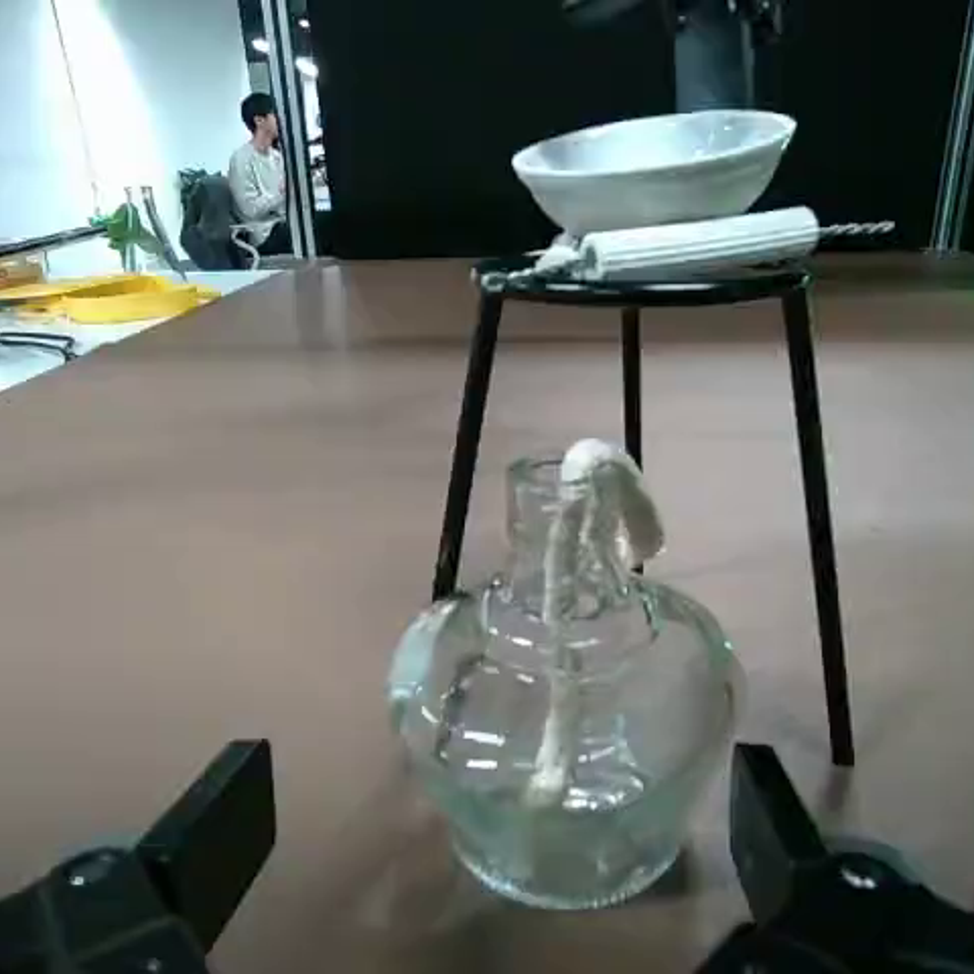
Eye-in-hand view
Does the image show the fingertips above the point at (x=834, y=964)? yes
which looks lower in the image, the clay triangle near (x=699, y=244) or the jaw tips the jaw tips
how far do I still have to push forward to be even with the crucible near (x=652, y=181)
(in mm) 26mm
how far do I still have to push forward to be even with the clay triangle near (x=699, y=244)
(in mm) 28mm
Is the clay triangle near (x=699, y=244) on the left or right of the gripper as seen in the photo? right
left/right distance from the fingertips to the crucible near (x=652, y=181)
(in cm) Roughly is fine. right by 3cm
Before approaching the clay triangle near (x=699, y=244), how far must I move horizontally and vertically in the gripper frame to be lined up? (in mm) right by 40mm and up by 103mm
